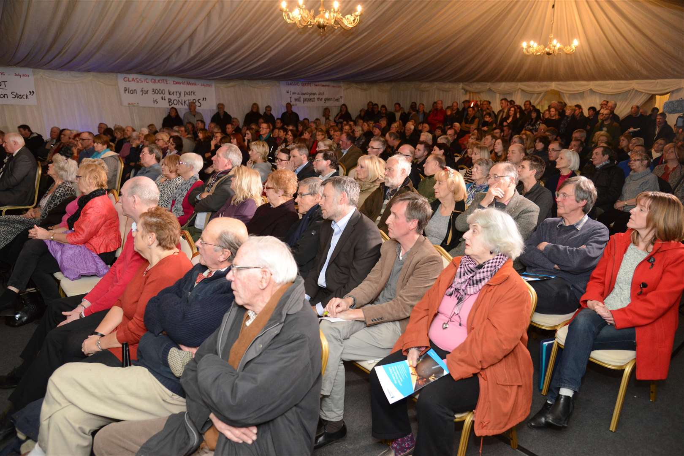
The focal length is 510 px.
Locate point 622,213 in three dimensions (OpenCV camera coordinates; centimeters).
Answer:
(285, -15, 517)

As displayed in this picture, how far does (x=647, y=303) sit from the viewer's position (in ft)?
8.25

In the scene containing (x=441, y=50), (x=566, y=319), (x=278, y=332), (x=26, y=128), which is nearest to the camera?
(x=278, y=332)

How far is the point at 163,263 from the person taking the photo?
2.51 metres

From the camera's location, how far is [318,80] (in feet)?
46.4

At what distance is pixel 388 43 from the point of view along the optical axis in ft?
35.3

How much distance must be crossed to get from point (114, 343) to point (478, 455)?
5.96ft

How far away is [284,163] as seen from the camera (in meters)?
5.59

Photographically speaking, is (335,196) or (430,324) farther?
(335,196)

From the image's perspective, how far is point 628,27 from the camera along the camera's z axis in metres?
9.34

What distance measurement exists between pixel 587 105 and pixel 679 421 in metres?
12.3

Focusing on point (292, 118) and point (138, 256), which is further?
point (292, 118)

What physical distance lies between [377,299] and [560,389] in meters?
1.05

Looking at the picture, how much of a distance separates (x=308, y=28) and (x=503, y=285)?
836cm

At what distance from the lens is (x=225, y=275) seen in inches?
87.0

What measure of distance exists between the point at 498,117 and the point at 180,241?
1130cm

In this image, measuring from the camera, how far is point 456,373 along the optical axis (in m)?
2.15

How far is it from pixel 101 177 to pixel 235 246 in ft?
7.31

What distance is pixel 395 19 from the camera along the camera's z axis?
936cm

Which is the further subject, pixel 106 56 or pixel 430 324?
pixel 106 56

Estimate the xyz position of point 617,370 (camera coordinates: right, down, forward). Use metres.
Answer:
(1.61, 0.83, 2.98)

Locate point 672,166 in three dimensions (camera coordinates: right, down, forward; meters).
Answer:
(3.64, -0.68, 5.60)

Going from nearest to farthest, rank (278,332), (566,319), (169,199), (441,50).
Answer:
(278,332) → (566,319) → (169,199) → (441,50)
